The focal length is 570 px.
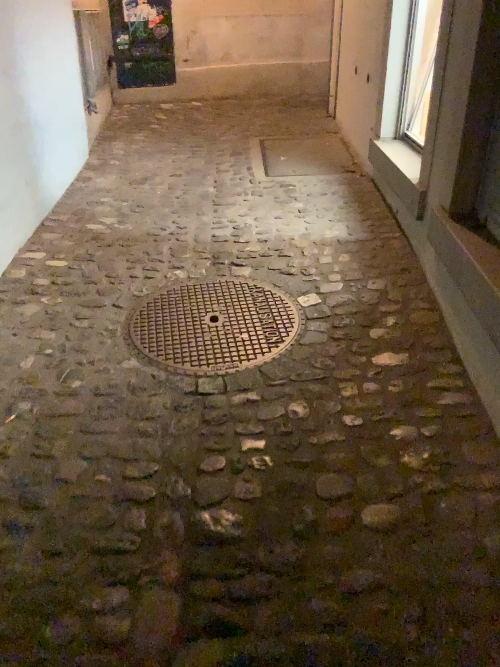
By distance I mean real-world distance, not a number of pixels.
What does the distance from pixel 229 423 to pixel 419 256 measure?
132cm

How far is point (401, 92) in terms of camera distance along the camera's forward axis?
3.19 m

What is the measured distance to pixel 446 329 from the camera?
82.5 inches

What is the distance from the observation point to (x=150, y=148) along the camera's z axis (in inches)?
170

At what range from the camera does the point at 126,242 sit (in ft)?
9.48

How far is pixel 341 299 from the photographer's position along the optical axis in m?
2.37

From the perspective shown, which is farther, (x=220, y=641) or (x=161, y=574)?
(x=161, y=574)

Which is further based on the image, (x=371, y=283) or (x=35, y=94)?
(x=35, y=94)

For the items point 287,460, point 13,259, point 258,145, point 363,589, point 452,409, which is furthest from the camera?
point 258,145

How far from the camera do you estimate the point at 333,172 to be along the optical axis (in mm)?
3751

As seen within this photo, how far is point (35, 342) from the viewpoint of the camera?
2137 millimetres

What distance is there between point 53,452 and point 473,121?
1740 millimetres

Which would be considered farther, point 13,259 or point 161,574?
point 13,259

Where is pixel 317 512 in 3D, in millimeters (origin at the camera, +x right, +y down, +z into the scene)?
(173, 458, 1465)

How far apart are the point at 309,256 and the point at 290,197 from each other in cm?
81

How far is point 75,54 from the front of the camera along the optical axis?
367 centimetres

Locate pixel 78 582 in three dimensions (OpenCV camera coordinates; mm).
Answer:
(-397, 574, 1317)

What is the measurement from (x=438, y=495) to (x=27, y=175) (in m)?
2.39

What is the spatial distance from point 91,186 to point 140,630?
291 cm

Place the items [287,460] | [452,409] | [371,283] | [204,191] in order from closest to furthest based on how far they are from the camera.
[287,460], [452,409], [371,283], [204,191]

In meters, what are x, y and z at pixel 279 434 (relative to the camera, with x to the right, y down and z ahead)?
(0.09, 0.30, 1.72)

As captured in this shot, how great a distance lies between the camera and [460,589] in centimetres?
126

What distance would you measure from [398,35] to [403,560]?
280cm
